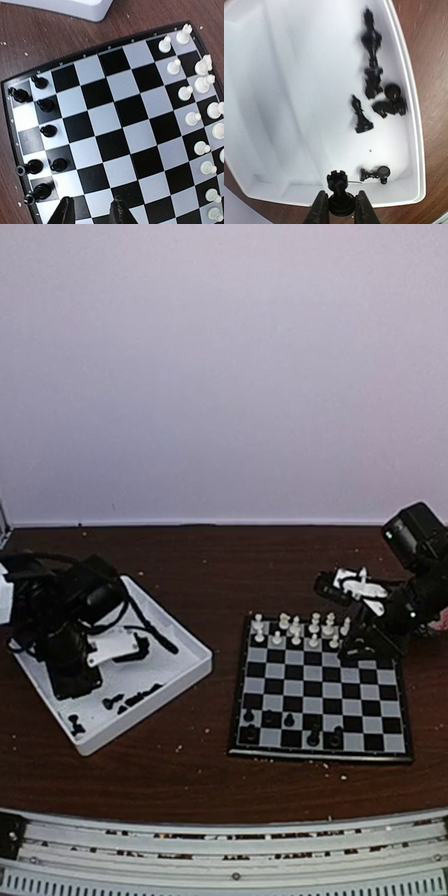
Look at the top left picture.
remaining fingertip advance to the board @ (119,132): 12 centimeters
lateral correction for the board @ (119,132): Right
